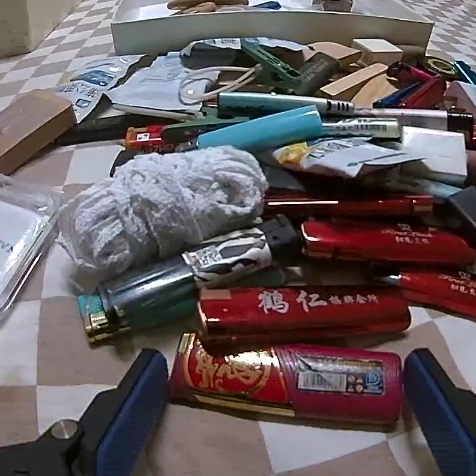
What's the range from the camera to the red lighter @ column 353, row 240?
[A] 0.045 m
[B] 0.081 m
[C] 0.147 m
C
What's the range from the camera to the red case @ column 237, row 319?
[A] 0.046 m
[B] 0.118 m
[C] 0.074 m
B
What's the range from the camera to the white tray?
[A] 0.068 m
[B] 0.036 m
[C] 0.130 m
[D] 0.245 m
D
